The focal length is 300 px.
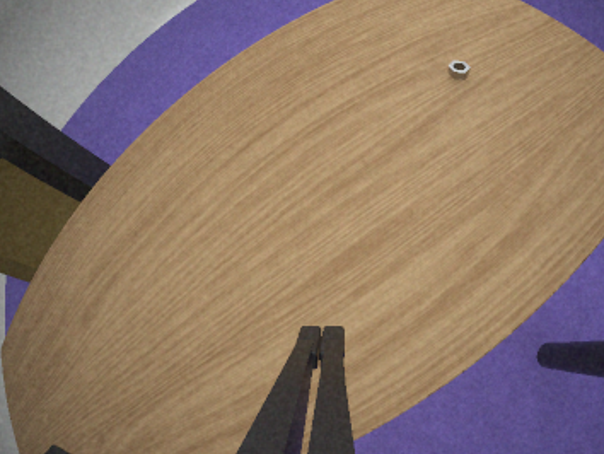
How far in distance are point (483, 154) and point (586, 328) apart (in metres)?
0.948

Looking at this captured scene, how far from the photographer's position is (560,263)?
0.204 m

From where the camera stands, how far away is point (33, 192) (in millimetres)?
950

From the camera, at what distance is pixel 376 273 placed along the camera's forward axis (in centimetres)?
27.3

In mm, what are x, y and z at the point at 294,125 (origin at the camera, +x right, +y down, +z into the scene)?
(-13, -136, 384)

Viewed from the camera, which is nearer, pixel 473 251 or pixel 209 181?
pixel 473 251

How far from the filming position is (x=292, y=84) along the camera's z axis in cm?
42.2

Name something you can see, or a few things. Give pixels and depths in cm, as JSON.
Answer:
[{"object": "nut", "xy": [459, 67], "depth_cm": 32.2}]

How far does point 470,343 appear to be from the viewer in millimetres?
216

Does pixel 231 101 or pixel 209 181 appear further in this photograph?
pixel 231 101

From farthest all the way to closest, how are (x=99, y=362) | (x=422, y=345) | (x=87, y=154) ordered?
(x=87, y=154)
(x=99, y=362)
(x=422, y=345)

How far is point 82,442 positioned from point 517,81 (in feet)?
3.039

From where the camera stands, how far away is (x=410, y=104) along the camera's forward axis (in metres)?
0.331

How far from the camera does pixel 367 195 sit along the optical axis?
1.005 feet

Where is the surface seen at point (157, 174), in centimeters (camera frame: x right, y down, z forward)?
(-24.8, -9.0, 46.6)

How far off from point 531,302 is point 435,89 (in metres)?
0.280

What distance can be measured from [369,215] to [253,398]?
227mm

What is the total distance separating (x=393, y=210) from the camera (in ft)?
0.950
